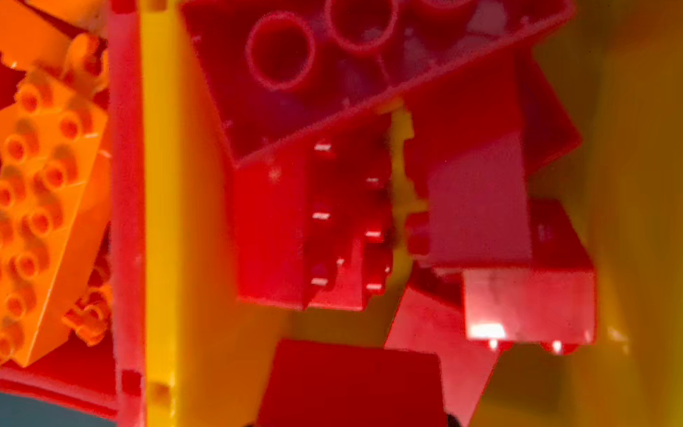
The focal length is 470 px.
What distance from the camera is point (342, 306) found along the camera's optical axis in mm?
148

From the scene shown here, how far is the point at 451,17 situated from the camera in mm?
78

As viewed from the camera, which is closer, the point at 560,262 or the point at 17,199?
the point at 560,262

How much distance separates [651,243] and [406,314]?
0.066 metres

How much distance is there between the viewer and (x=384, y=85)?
0.085m

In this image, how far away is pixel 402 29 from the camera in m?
0.082

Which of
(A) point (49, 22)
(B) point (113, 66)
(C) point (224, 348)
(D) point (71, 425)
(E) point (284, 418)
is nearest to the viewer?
(E) point (284, 418)

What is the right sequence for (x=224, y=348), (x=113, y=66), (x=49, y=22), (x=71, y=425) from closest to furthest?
1. (x=113, y=66)
2. (x=224, y=348)
3. (x=49, y=22)
4. (x=71, y=425)

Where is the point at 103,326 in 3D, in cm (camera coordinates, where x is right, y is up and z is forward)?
(-8.8, -3.8, 17.3)

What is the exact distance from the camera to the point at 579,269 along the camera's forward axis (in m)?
0.118

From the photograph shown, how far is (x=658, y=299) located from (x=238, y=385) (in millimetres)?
108

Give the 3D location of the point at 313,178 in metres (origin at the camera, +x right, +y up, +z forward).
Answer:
(-0.007, 0.008, 0.112)

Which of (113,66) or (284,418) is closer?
(284,418)

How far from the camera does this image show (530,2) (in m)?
0.080

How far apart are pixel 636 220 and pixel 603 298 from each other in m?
0.027

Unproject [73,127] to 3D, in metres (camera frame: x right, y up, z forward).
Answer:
(-0.081, 0.025, 0.139)

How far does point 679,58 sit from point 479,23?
42mm

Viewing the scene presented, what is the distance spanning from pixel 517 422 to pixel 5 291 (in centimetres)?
18.0

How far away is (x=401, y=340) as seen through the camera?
0.145m

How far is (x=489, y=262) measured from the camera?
0.317ft

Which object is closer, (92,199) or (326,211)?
(326,211)

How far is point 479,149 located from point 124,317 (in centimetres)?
9.1

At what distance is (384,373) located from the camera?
0.087 m
